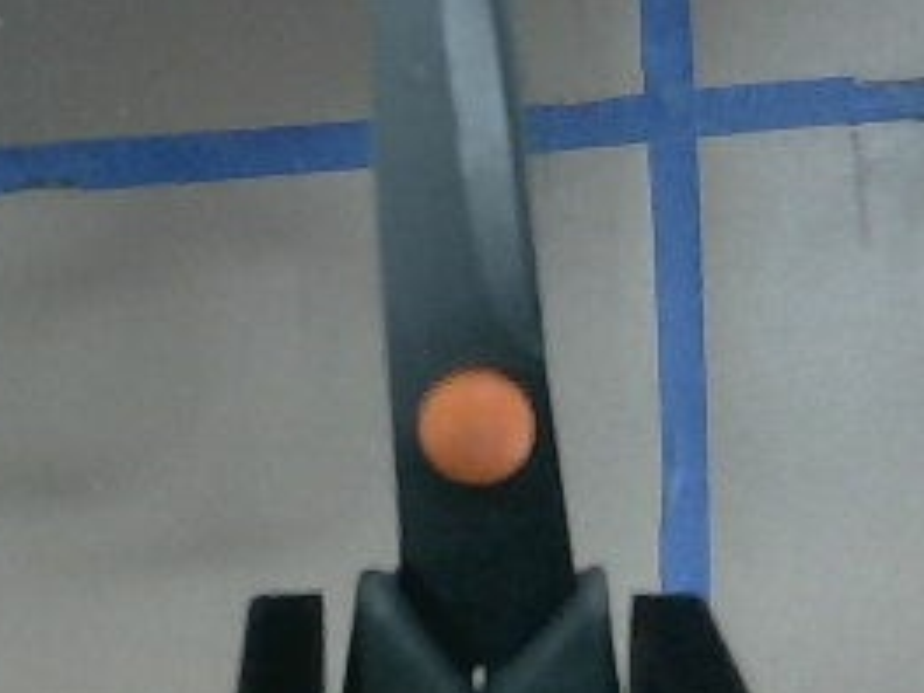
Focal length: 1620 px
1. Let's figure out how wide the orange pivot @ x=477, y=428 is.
1.0 centimeters
